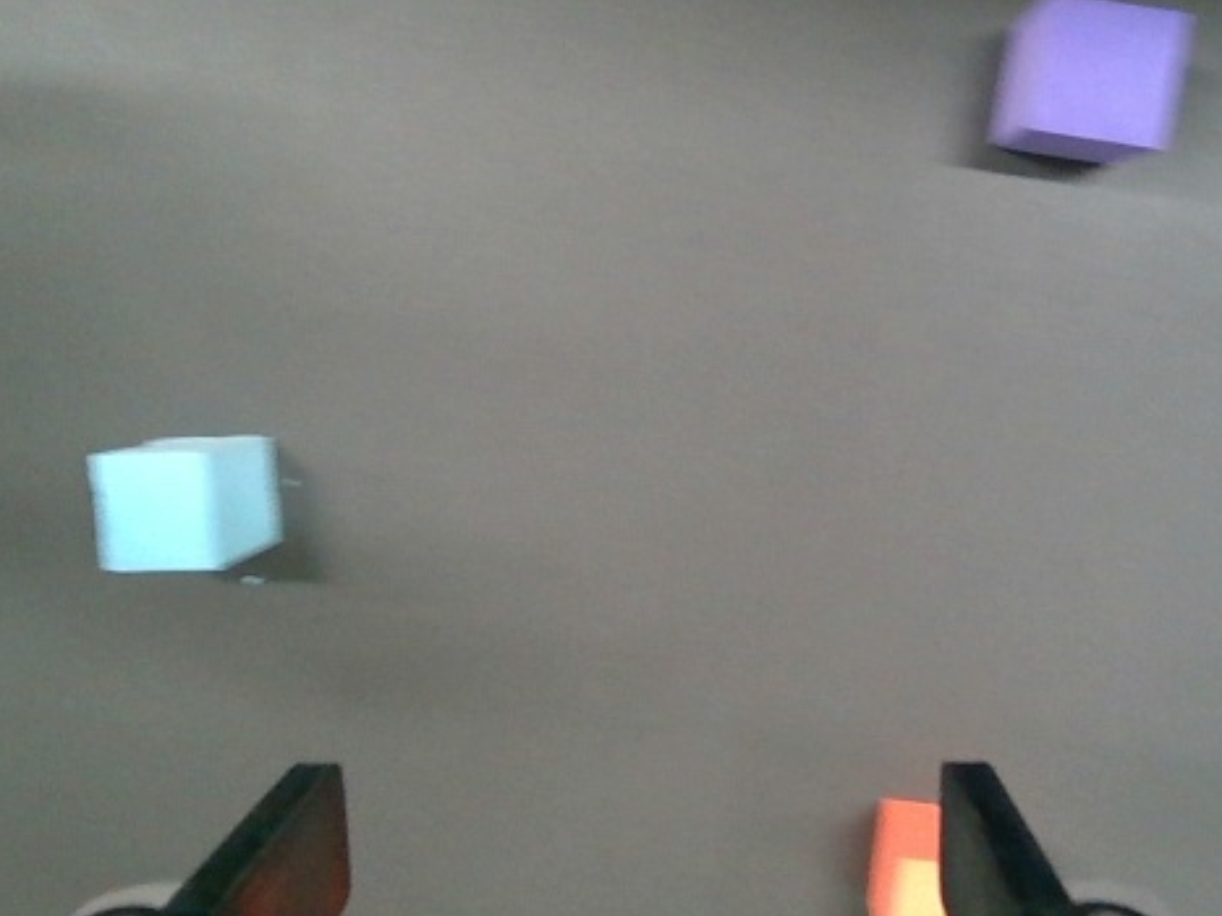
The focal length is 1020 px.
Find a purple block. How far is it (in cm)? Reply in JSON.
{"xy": [1092, 69], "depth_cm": 44.6}
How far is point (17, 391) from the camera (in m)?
0.554
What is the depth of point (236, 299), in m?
0.540
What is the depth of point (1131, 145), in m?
0.453
